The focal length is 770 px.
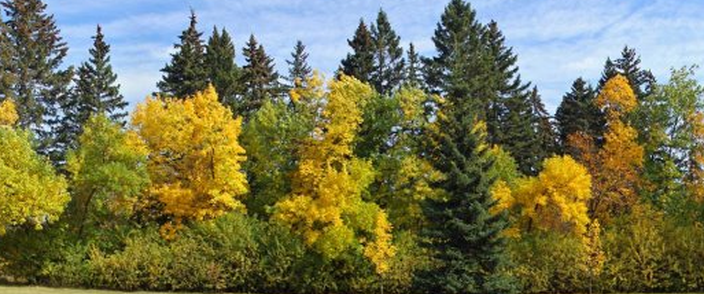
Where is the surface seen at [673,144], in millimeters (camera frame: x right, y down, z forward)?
(22791, -142, 52940)

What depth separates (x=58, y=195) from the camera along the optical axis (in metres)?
43.7

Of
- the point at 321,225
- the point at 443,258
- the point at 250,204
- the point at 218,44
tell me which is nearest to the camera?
the point at 443,258

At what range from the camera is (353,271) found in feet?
141

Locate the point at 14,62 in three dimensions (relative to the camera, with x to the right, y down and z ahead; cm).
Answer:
(-2684, -676, 6430)

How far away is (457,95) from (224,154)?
15037 millimetres

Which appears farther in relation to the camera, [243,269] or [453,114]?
[243,269]

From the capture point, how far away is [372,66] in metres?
65.1

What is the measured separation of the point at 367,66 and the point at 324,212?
26923mm

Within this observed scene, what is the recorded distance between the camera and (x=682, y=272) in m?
43.3

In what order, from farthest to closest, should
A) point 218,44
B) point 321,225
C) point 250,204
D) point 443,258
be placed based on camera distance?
point 218,44 > point 250,204 > point 321,225 > point 443,258

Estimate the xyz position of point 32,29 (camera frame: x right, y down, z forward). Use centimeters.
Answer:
(-2657, -982, 6704)

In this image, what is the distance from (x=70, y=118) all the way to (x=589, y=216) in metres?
42.4

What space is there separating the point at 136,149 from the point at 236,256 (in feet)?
28.6

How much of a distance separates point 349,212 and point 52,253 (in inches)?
683

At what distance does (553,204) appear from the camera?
4452cm

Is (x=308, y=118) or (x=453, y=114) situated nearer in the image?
(x=453, y=114)

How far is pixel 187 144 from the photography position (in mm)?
44443

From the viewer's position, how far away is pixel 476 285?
3097 centimetres

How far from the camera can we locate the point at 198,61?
209ft

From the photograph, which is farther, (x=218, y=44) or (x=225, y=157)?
(x=218, y=44)

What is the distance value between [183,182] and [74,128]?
77.8ft

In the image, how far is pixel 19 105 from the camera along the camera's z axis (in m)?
63.3
